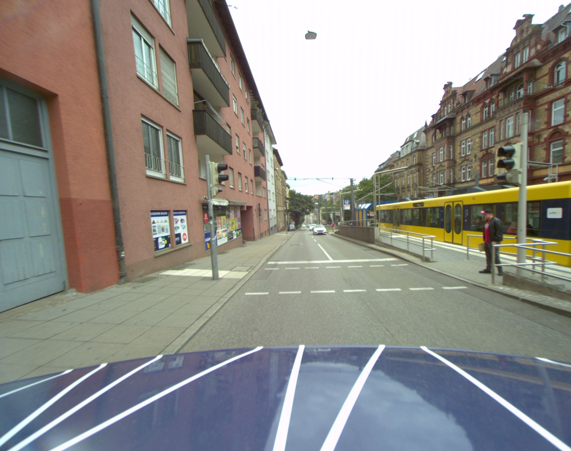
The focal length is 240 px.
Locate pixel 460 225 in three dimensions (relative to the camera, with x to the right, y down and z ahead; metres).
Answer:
(8.35, 0.01, 10.67)

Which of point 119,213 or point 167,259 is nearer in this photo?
point 119,213

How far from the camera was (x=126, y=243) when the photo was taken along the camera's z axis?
6260 millimetres

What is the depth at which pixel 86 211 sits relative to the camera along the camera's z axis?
5209 millimetres

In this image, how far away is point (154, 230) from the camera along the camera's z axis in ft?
24.9

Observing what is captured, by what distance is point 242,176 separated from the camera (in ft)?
60.8

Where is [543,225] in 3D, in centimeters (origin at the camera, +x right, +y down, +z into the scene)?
(808, 1, 683)

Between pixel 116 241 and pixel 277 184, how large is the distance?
40282 millimetres

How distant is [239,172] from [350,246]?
9661 millimetres

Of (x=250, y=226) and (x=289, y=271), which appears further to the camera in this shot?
(x=250, y=226)

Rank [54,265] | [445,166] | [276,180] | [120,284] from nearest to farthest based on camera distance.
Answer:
[54,265], [120,284], [445,166], [276,180]

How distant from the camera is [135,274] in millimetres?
6488

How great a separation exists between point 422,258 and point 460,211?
3917mm

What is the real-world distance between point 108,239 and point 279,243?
15.2 meters

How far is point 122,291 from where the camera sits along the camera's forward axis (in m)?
5.82

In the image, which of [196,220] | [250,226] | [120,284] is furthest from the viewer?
[250,226]

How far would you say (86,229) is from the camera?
17.0 ft

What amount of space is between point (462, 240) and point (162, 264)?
12.5 meters

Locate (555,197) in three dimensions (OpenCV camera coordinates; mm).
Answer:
(8032, -848, 6458)

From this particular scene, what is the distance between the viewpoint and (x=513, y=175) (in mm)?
5165

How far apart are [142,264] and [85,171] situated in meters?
2.68

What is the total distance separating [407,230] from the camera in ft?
54.2

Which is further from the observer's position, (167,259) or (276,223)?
(276,223)
